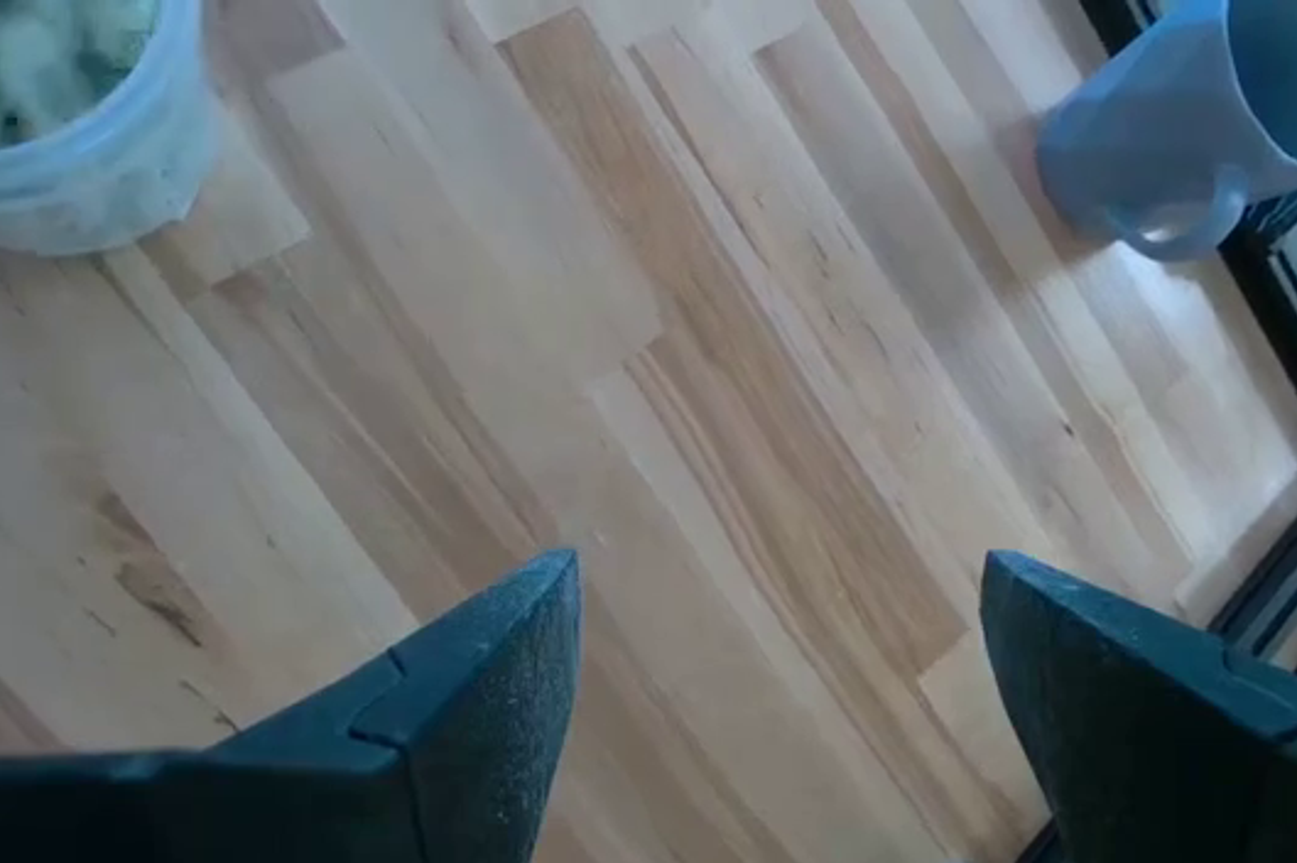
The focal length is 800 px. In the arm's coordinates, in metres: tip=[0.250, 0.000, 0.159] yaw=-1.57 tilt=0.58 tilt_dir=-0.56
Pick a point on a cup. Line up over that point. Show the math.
Cup: pixel (1224, 114)
Where the gripper would land: (579, 557)
Offset right in the image ≈ 0.215 m
Offset up in the image ≈ 0.159 m
Image right, in the arm's axes = (cos(yaw), sin(yaw)) = (cos(-1.57), sin(-1.57)) = (0.001, -1.000)
Image up, in the arm's axes = (-sin(yaw), cos(yaw)) = (1.000, 0.001)
Move = offset right × image right + offset up × image up = 0.215 × (0.001, -1.000) + 0.159 × (1.000, 0.001) = (0.159, -0.215) m
Goal = tip + move = (0.250, 0.000) + (0.159, -0.215) = (0.409, -0.215) m
Distance to move = √(0.159² + (-0.215)²) = 0.267 m
Lined up already (within 0.02 m)? 0.267 ≥ 0.02, so no
